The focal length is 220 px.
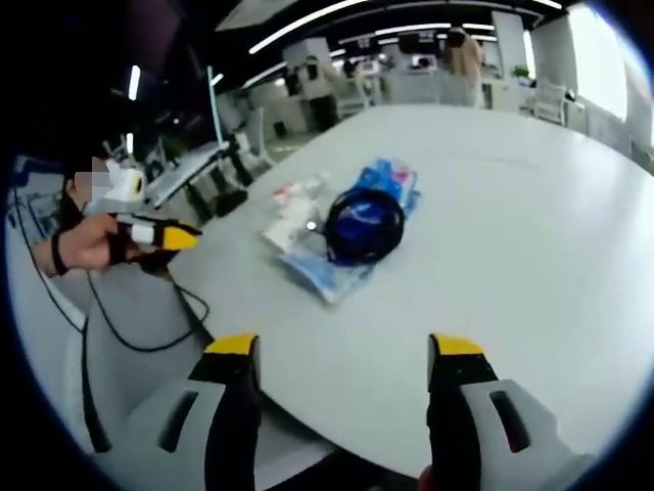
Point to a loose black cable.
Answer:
(147,350)

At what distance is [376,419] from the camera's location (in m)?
0.138

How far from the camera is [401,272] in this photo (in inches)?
9.79

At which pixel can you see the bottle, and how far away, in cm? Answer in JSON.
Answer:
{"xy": [296, 197], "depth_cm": 31.4}

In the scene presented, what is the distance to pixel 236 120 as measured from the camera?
3883mm

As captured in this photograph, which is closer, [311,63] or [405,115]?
[405,115]

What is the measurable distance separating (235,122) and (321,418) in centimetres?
514.0

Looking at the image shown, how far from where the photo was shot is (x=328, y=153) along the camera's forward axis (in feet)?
1.966

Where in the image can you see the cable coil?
[365, 224]

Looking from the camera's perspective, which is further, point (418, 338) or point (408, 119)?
point (408, 119)

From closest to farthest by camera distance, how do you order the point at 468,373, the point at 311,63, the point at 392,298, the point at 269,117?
the point at 468,373, the point at 392,298, the point at 311,63, the point at 269,117

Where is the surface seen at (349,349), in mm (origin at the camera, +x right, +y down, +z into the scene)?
(13, 109, 197)

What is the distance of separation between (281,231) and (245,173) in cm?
54.7

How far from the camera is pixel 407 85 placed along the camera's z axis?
7.171 feet

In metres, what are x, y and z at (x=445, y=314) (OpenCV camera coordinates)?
(0.111, 0.077, 0.194)

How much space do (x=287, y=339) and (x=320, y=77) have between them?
11.461ft

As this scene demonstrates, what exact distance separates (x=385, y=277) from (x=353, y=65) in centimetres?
371.7

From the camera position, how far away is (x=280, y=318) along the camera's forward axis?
0.245m

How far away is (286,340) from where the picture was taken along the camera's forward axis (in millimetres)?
222

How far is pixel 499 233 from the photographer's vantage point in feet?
0.786

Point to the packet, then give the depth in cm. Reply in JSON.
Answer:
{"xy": [393, 180], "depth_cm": 32.4}
